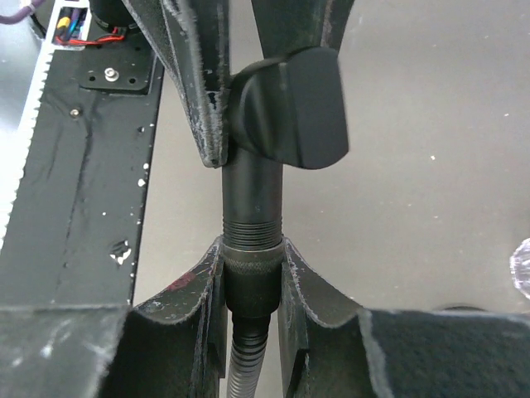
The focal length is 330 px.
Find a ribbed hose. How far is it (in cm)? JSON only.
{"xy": [251, 332], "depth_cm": 11.9}
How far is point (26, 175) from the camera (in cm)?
30.0
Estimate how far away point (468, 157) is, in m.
0.337
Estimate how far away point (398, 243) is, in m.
0.307
